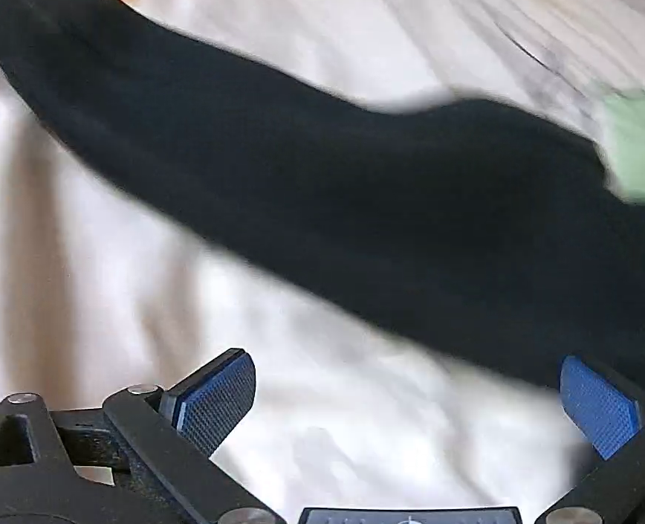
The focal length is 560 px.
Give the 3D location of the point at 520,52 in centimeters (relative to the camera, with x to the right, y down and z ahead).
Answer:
(17.1, -18.6, 44.2)

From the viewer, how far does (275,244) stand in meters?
0.250

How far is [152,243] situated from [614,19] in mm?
548

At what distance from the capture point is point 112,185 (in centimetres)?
23.9

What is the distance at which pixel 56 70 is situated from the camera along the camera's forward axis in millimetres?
241

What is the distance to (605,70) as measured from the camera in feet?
1.575

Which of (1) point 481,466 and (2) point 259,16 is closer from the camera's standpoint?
(1) point 481,466

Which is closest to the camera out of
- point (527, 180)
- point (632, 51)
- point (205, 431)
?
point (205, 431)

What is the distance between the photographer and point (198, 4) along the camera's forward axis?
346 mm

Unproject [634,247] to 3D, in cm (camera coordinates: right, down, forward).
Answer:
(20.5, -0.8, 32.3)

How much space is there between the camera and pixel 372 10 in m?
0.383

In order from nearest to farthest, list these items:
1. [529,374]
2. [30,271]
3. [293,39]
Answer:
[30,271], [529,374], [293,39]

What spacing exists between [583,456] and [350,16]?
32.8 centimetres

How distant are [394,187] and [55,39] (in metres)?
0.198

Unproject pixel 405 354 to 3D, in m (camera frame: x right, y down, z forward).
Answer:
(0.036, 0.040, 0.238)

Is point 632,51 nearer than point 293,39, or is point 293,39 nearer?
point 293,39

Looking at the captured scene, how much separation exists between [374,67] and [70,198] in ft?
0.728

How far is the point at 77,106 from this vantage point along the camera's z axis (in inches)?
9.45

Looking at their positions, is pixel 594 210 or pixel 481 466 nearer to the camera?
pixel 481 466

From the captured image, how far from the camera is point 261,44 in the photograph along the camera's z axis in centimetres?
33.8

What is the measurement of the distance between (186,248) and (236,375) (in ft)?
0.380

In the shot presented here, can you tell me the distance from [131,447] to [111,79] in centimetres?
23.9

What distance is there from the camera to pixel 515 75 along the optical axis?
1.339ft
